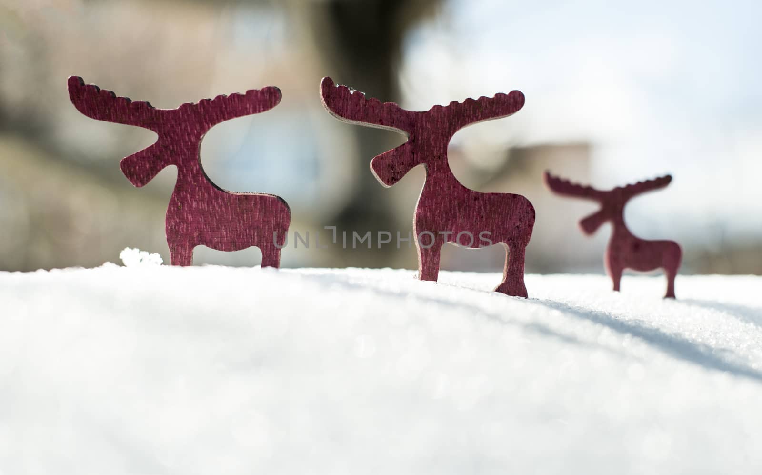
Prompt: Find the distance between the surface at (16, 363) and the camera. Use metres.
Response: Roughly 0.106 m

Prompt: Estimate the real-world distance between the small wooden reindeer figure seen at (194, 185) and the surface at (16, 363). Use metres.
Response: Roughly 0.068 m

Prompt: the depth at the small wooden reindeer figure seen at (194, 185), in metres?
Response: Roughly 0.165 m

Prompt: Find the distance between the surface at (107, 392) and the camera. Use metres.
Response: Roughly 0.101 m

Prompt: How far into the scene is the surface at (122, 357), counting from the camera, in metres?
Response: Roughly 0.106 m

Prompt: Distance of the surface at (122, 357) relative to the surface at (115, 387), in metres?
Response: Roughly 0.006 m

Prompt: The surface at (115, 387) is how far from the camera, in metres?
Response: Roughly 0.102 m

